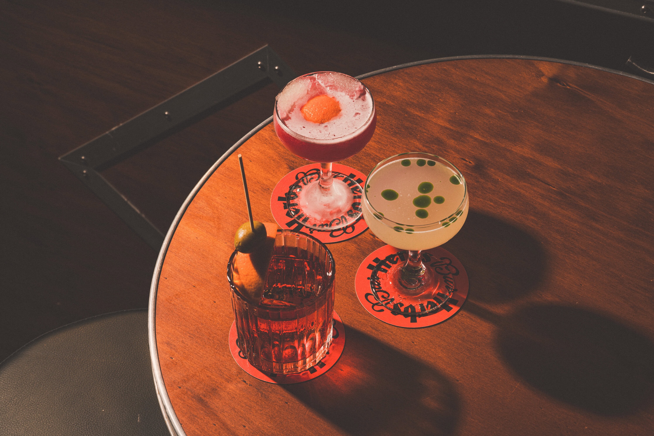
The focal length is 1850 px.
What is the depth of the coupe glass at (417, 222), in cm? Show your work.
Opposite edges: (414, 151), (411, 328)
True span ≈ 14.3 cm
Span in the image = √((414 − 411)² + (328 − 151)²) = 177 px
Distance from the camera = focal length × true span ÷ span in the image = 1850 × 14.3 ÷ 177 = 149.5 cm
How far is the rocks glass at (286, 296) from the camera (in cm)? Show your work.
Opposite edges: (281, 229), (280, 374)
True span ≈ 11.5 cm
Span in the image = √((281 − 280)² + (374 − 229)²) = 145 px
Distance from the camera = focal length × true span ÷ span in the image = 1850 × 11.5 ÷ 145 = 146.7 cm
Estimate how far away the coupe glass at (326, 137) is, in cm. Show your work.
Opposite edges: (317, 72), (343, 227)
True span ≈ 13.3 cm
Span in the image = √((343 − 317)² + (227 − 72)²) = 157 px
Distance from the camera = focal length × true span ÷ span in the image = 1850 × 13.3 ÷ 157 = 156.7 cm
